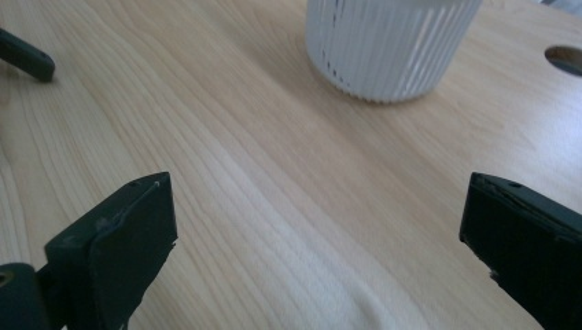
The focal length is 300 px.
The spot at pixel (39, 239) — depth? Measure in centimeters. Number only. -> 16.8
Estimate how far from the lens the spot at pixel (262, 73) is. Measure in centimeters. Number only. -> 25.6
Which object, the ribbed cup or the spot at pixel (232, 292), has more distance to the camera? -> ribbed cup
